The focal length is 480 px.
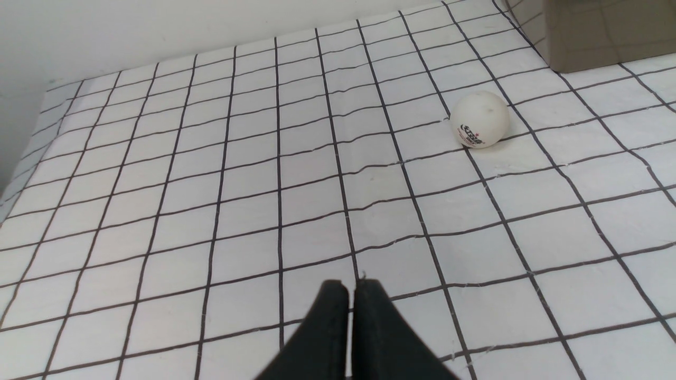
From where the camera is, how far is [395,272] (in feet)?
0.911

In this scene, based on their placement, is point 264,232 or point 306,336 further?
point 264,232

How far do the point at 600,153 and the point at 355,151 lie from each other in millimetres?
168

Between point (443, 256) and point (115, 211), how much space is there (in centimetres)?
24.9

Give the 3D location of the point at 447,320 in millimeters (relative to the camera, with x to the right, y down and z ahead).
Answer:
(56, 65, 250)

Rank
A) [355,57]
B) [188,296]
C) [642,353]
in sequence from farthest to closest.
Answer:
1. [355,57]
2. [188,296]
3. [642,353]

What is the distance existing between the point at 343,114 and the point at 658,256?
24.9 centimetres

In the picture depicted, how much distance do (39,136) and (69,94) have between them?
81 mm

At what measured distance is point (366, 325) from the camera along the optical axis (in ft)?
0.300

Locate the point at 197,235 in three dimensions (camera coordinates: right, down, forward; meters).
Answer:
(-0.098, 0.027, 0.331)

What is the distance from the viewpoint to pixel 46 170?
0.427 m

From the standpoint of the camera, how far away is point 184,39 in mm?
541

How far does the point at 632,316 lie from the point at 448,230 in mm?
104

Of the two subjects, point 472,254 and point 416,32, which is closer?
point 472,254

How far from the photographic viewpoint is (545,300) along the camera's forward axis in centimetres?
24.8

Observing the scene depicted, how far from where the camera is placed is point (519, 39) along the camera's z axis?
439 mm

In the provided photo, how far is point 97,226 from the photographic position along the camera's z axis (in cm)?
35.7

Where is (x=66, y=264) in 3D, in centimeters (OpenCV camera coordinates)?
(-18.9, 4.7, 33.2)

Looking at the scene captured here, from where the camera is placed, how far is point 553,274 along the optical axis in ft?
0.848

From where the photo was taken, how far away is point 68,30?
52.4 centimetres

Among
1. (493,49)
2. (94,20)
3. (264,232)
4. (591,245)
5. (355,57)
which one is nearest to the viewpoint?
(591,245)

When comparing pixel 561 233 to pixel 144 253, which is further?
pixel 144 253

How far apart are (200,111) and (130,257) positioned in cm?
17.8
